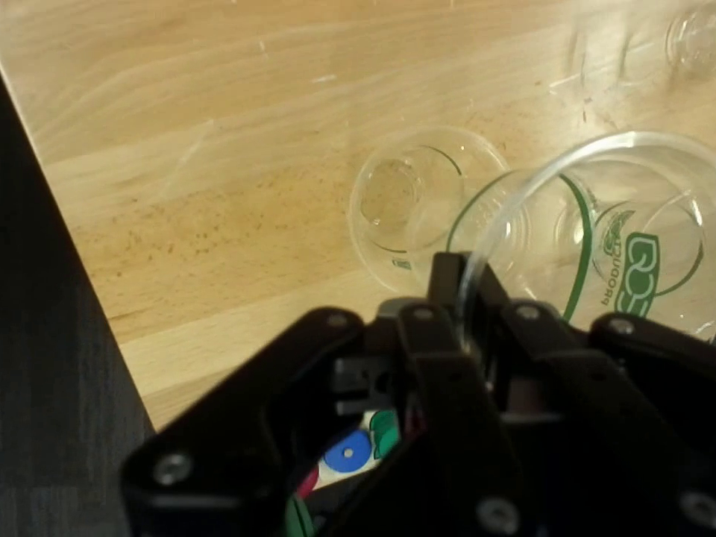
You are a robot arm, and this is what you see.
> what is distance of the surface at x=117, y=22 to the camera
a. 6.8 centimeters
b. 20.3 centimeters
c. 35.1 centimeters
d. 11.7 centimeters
c
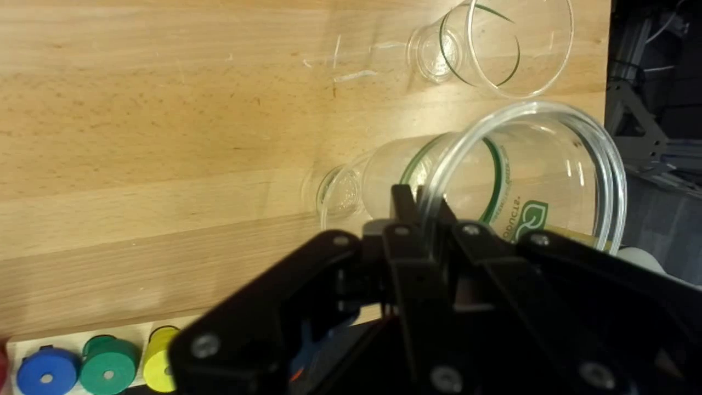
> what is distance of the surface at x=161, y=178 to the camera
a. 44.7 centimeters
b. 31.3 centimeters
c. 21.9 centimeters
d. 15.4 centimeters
b
